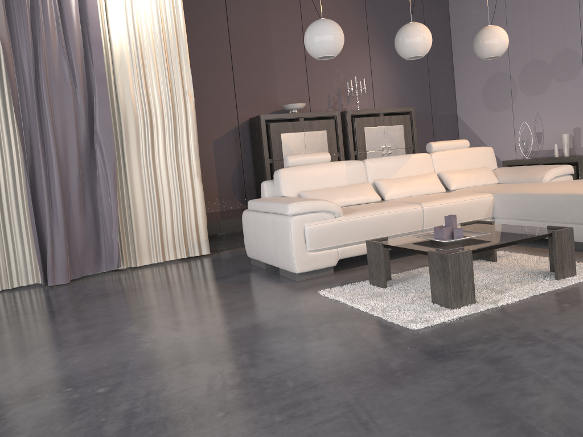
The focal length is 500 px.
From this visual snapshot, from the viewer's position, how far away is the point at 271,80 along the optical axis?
626 centimetres

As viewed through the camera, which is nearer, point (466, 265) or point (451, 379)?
point (451, 379)

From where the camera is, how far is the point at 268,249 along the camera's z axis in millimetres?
3652

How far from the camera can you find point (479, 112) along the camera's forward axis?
7173 millimetres

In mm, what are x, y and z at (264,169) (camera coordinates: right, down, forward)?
(-313, -275, 5844)

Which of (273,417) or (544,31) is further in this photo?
(544,31)

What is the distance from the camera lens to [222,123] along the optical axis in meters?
5.99

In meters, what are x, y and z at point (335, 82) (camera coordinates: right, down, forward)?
(0.57, -1.46, 6.65)

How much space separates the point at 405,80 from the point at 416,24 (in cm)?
312

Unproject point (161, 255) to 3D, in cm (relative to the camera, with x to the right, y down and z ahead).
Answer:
(-117, 56, 454)

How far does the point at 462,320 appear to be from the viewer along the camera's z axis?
230 cm

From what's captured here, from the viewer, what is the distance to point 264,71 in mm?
6217

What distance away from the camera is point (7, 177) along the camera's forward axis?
4032mm

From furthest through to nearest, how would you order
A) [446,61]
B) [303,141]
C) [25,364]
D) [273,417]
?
1. [446,61]
2. [303,141]
3. [25,364]
4. [273,417]

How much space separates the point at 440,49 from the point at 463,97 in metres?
0.78

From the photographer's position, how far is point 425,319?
2.33 m

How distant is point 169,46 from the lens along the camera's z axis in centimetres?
457

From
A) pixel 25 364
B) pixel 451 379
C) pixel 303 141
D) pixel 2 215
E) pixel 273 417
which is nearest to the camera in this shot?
pixel 273 417

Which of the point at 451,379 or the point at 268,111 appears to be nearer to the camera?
the point at 451,379

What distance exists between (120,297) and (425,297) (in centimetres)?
201

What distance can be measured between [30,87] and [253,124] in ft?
8.47

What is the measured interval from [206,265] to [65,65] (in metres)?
1.99

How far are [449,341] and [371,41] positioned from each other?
5.55 meters
